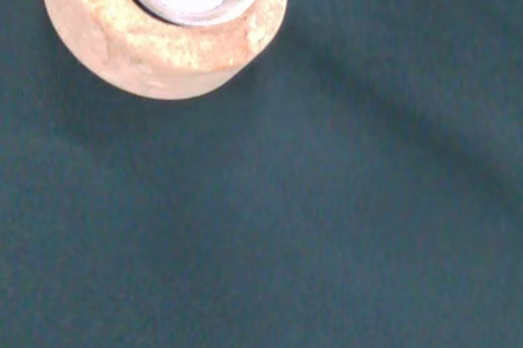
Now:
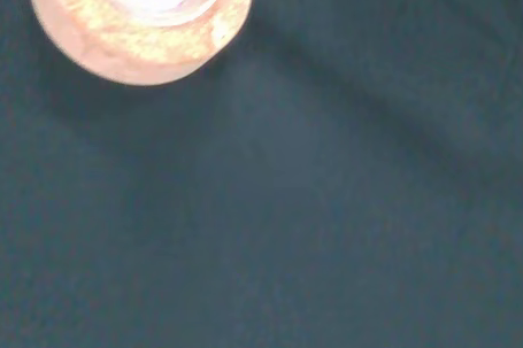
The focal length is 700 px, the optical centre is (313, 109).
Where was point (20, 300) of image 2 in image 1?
out of view
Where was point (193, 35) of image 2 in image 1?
[228, 37]
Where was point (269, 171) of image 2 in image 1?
[309, 195]
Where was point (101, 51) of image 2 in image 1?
[127, 56]
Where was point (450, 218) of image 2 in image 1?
[501, 244]
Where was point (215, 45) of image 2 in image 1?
[251, 49]
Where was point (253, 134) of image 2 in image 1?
[290, 154]
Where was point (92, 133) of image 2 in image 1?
[113, 154]
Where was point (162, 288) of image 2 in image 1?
[197, 332]
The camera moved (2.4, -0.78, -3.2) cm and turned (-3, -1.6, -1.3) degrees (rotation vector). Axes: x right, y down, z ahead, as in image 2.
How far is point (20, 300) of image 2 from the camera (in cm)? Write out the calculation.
Same point in image 1: out of view, so can't triangulate
Depth: about 23.8 cm
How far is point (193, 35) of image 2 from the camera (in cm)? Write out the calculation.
Same point in image 1: (228, 37)
Lens distortion: small
Corrected for the turn = (228, 37) rotated by (3, 1.6, 1.3) degrees = (249, -2)
Disparity in x = 249 - 193 = 56 px
Pixels from centre = 249 - 313 = -64 px
Depth = (focal length * move right - pixels from centre * move ahead) / disparity = (700 * 2.4 - (-64) * (-3.2)) / 56 = (1680 - 204.8) / 56 = 1475.2 / 56 = 26.3 cm
